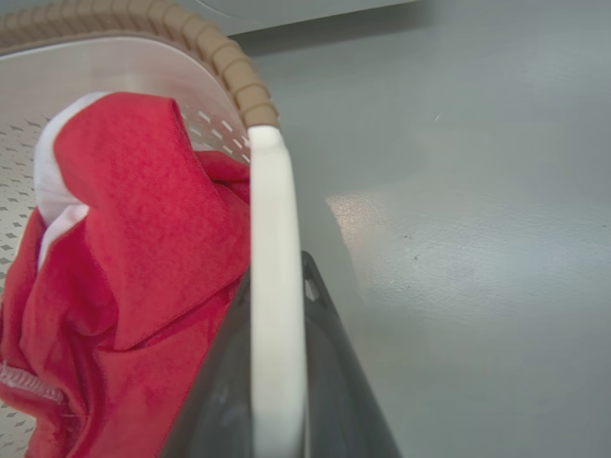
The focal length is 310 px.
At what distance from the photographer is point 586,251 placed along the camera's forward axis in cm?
20.0

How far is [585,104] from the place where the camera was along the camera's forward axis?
20.8 cm

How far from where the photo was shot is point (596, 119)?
20.7 centimetres

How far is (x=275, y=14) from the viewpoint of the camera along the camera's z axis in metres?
0.228

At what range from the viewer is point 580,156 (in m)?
0.205

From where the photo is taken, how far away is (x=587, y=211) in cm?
20.3

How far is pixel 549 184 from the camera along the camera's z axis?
0.204 m
